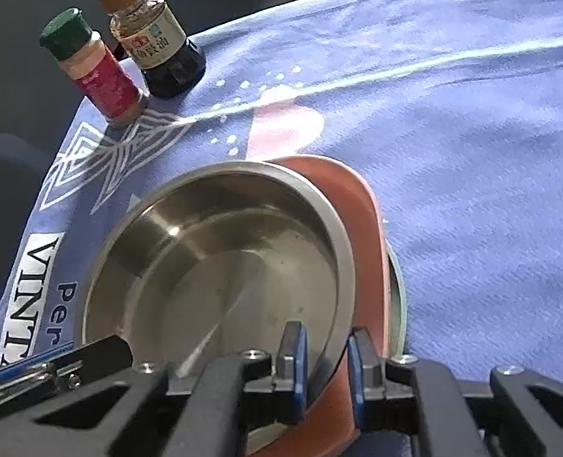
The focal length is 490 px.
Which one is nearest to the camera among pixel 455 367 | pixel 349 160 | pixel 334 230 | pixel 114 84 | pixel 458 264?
pixel 334 230

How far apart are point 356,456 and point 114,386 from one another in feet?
0.364

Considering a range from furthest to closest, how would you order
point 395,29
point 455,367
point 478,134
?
point 395,29, point 478,134, point 455,367

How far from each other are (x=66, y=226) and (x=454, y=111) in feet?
0.869

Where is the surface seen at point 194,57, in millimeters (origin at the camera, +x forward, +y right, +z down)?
(351, -68, -130)

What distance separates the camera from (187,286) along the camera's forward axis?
0.199m

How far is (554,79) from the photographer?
0.742 feet

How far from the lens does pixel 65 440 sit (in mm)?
63

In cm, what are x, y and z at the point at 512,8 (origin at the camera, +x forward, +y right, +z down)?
(26.7, 14.7, -14.4)

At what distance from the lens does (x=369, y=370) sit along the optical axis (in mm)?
103

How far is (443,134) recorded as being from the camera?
0.237 meters

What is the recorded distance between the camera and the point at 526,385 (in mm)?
77

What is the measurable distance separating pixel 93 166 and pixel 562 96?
32.0cm

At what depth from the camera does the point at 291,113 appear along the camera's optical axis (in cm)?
28.9

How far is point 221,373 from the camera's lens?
3.70 inches

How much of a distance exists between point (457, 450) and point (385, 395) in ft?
0.103

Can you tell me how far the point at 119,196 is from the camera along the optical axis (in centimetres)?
31.1

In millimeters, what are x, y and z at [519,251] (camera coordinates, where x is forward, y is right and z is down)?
(189, 101, 10)

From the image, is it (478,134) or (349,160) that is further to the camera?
(349,160)

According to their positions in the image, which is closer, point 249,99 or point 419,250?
point 419,250

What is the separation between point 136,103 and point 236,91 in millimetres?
89

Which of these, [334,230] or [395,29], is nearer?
[334,230]

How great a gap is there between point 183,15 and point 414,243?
831 millimetres
